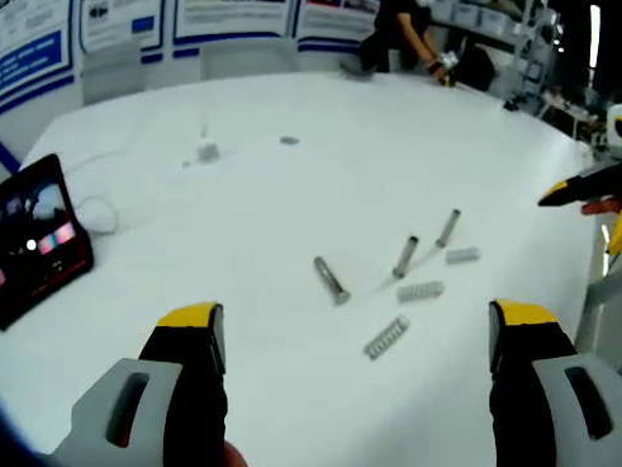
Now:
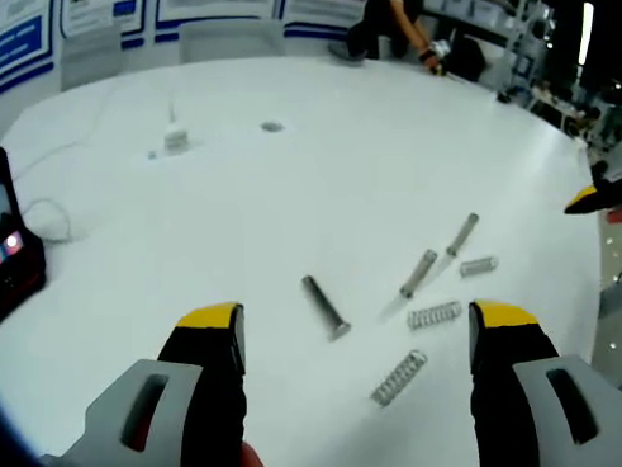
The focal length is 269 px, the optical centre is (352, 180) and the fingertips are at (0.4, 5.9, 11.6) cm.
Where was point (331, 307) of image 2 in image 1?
[335, 280]
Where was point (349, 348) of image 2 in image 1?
[347, 313]
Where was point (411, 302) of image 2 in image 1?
[401, 280]
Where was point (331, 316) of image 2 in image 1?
[335, 287]
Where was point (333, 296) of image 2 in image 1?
[337, 272]
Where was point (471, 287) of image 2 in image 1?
[456, 272]
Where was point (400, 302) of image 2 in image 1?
[393, 280]
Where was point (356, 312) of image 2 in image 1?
[355, 285]
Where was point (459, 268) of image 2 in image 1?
[445, 256]
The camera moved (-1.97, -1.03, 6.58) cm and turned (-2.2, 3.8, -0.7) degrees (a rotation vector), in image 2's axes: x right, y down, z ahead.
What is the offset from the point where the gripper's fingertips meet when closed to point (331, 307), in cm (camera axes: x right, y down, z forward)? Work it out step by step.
Match in image 1: (335, 280)
Lens distortion: too large to triangulate
Depth by eye ≈ 19.6 cm
Right of the camera ≈ -1.7 cm
Down from the camera ≈ 10.1 cm
From the fingertips = (right, down, depth) - fingertips = (-1.7, 10.1, 19.6) - (0.4, 5.9, 11.6) = (-2.1, 4.2, 8.0) cm
Between the fingers? no
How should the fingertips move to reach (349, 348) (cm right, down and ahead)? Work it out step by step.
Match in image 1: (347, 313)
Lens distortion: too large to triangulate
Depth by eye ≈ 18.0 cm
Right of the camera ≈ -0.3 cm
Down from the camera ≈ 13.1 cm
From the fingertips = (right, down, depth) - fingertips = (-0.3, 13.1, 18.0) - (0.4, 5.9, 11.6) = (-0.7, 7.2, 6.4) cm
Between the fingers? no
